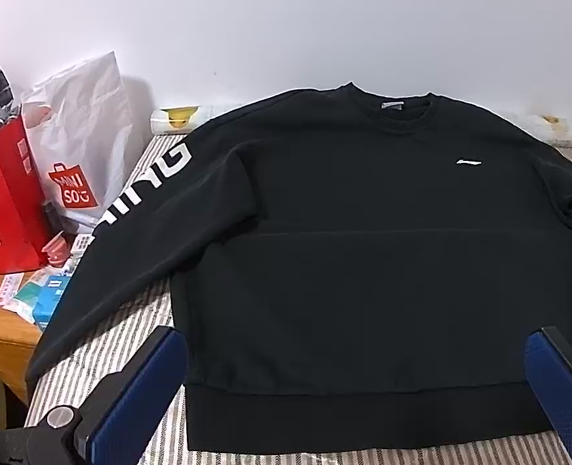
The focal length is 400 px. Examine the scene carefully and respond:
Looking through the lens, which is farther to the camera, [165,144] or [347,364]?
[165,144]

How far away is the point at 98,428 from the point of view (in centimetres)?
7.1

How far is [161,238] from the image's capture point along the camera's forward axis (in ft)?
1.457

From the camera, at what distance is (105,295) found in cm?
38.5

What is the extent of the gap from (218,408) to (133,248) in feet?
0.735

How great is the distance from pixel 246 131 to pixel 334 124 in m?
0.142

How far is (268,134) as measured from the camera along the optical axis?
0.622 metres

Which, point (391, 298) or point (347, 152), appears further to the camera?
point (347, 152)

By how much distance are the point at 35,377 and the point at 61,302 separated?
0.306 feet

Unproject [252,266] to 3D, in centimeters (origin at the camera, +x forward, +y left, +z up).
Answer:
(40.9, 3.5, -3.5)

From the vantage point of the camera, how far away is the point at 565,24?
570 millimetres

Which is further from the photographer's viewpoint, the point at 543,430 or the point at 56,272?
the point at 56,272

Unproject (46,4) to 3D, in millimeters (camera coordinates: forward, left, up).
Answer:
(568, 472, 406)

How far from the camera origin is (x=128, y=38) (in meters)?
0.623

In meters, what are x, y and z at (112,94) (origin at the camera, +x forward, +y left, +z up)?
(0.609, 0.302, 0.224)

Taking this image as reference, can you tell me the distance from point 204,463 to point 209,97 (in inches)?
23.63

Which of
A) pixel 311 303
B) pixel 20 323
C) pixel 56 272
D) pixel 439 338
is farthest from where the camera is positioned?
pixel 56 272

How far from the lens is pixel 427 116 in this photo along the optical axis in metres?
0.636

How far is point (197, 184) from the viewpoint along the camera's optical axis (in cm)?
50.7

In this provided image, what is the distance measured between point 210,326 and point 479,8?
0.668 m

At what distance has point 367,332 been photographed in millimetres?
341

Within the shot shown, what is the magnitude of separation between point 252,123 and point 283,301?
0.344 m

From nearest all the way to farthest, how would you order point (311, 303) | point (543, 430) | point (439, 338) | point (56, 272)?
point (543, 430) < point (439, 338) < point (311, 303) < point (56, 272)
